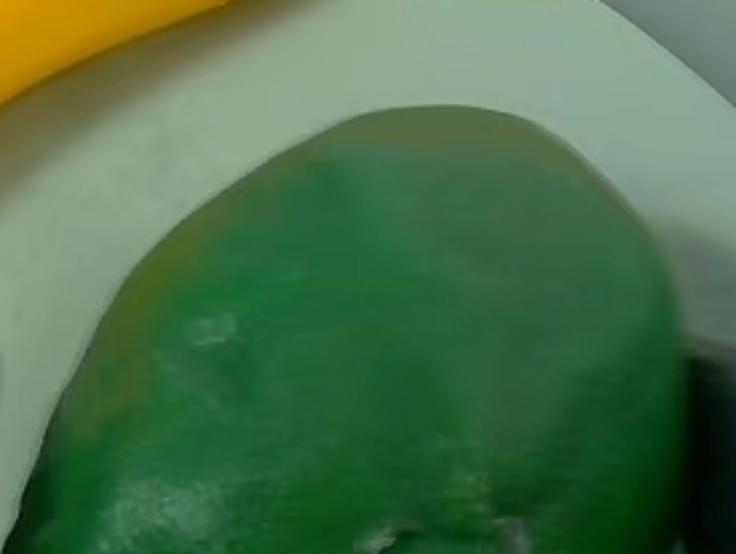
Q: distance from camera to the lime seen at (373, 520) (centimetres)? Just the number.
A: 7.5
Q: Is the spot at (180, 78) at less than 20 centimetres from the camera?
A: Yes.
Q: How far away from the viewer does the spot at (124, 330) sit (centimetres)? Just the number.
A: 8.8
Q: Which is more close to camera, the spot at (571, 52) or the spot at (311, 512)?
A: spot at (311, 512)
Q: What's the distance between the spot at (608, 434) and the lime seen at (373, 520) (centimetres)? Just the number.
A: 2.0
